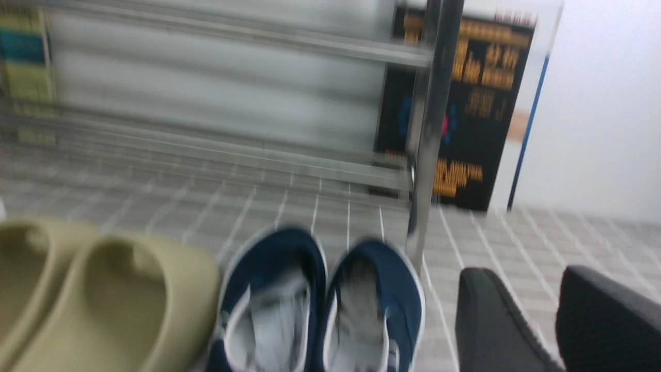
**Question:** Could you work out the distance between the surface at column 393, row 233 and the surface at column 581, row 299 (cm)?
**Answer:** 47.7 centimetres

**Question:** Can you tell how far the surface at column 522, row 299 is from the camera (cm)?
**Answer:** 48.7 centimetres

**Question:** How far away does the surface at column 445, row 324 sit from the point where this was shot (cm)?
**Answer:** 42.7 centimetres

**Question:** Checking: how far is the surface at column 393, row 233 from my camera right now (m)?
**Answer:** 0.586 metres

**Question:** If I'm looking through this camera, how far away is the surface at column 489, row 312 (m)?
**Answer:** 0.093 metres

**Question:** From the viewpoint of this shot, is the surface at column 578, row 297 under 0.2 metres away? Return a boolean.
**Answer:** true

